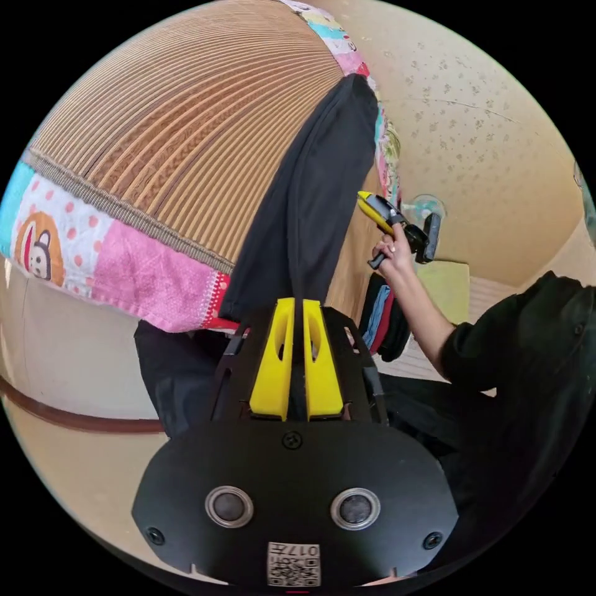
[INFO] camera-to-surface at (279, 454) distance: 0.042 m
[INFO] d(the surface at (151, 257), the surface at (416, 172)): 2.055 m
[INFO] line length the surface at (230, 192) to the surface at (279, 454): 0.254 m
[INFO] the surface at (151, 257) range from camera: 0.129 m
